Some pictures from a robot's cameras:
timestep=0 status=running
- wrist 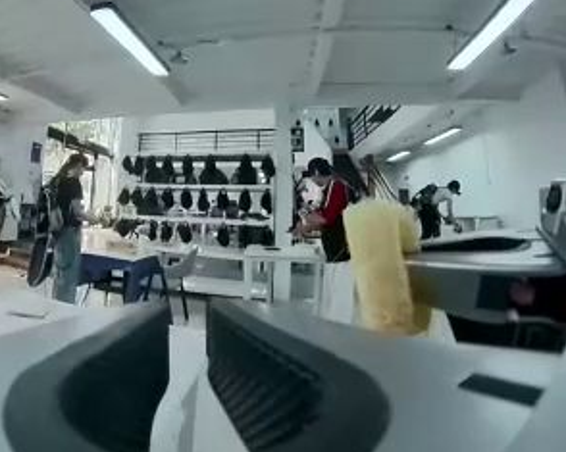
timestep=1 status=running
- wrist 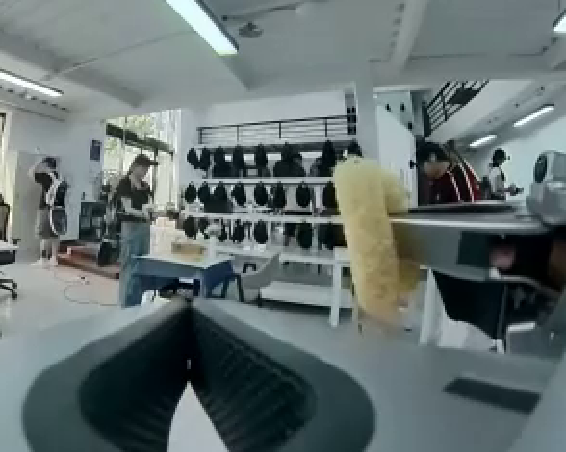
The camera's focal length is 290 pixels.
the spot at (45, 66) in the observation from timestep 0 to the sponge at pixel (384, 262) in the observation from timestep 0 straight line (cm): 400
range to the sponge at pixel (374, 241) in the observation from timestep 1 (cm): 18
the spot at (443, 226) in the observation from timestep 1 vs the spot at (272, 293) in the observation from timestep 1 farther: spot at (272, 293) in the observation from timestep 1
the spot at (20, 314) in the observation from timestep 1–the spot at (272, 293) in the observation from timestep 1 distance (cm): 257
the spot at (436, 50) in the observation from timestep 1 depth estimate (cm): 299
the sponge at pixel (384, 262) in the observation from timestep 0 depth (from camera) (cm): 18
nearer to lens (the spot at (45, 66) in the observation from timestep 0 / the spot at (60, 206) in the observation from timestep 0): spot at (60, 206) in the observation from timestep 0
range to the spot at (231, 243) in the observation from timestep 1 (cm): 321
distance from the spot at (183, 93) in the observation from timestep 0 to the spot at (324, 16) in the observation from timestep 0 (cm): 239
